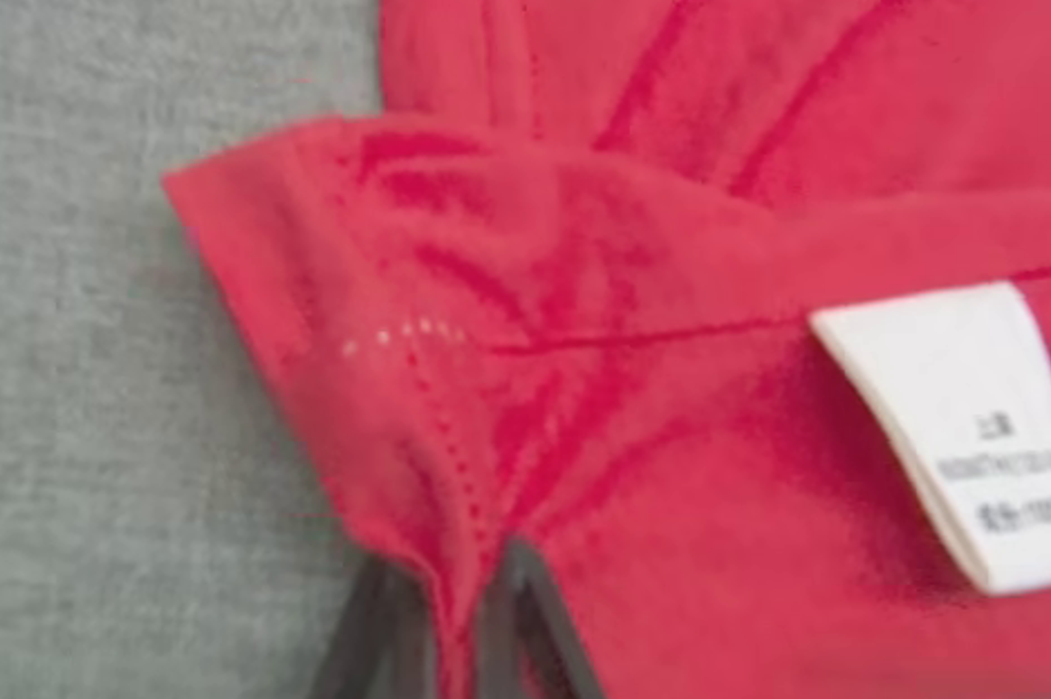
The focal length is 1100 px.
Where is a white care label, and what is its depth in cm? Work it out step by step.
Location: (949, 366)
Edge pixels: (914, 295), (1023, 592)
Size in the image = sqrt((1023 - 914)^2 + (592 - 295)^2) = 316 px
True size ≈ 3.3 cm
Distance from the camera = focal length * true size / size in the image = 1100 * 3.3 / 316 = 11.5 cm
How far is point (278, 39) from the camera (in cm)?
12.1
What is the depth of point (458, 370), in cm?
10.3
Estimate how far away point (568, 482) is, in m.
0.106
